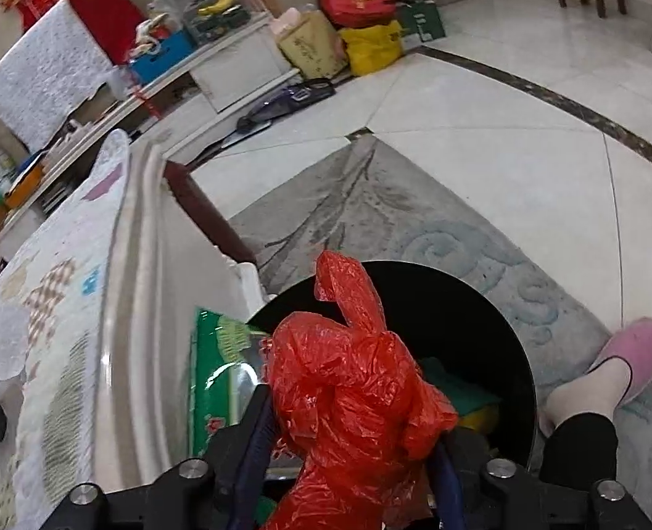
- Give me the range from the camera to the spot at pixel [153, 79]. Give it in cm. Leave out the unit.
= 149.7
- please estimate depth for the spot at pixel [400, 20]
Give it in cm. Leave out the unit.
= 162.1
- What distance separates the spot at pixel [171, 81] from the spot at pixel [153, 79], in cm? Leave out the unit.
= 9.4
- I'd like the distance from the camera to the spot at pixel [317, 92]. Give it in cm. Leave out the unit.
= 163.0
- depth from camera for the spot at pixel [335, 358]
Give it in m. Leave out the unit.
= 0.104
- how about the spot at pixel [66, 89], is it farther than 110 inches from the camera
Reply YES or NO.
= NO.
